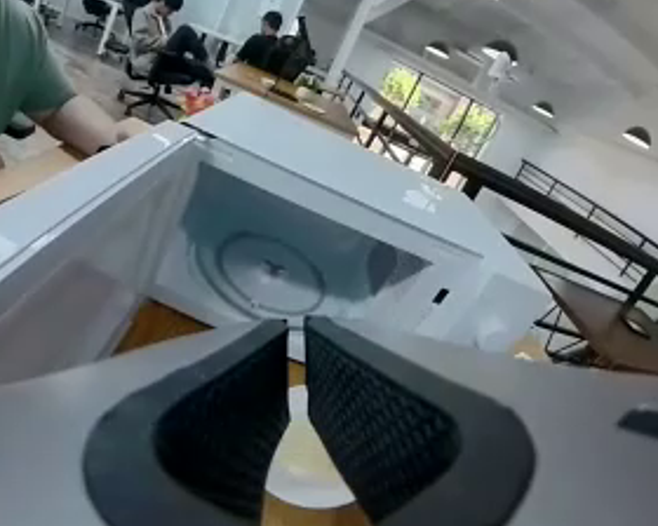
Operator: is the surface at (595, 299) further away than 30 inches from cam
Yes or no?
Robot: yes
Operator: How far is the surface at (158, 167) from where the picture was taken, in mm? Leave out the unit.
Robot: 241
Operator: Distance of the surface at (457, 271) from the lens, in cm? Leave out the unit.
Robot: 39.1
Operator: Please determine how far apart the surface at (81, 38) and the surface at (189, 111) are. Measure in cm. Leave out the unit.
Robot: 489.7
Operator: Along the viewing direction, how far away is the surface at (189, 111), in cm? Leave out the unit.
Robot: 65.7
